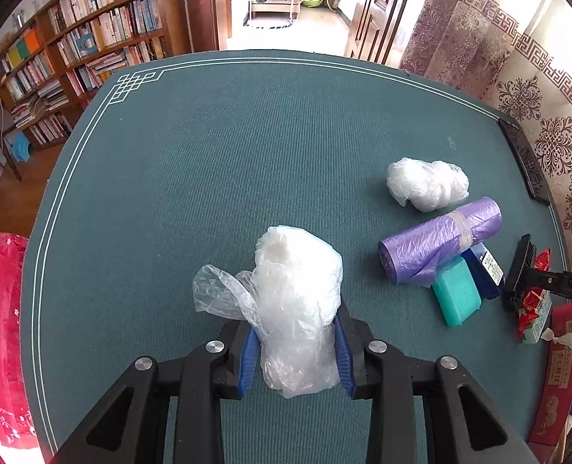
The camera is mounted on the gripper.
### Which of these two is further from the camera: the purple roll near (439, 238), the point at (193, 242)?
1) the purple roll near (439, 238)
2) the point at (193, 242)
2)

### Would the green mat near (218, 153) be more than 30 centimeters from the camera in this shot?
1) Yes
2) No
2)

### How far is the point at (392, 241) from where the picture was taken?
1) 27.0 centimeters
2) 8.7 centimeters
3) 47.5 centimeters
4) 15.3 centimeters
4)

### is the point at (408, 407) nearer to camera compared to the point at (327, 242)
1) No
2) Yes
2)

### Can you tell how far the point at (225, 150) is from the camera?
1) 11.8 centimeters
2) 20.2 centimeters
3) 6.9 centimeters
2)

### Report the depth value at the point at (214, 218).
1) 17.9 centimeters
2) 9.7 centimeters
1)

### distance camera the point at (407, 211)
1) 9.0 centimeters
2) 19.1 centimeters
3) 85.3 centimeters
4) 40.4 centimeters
2)

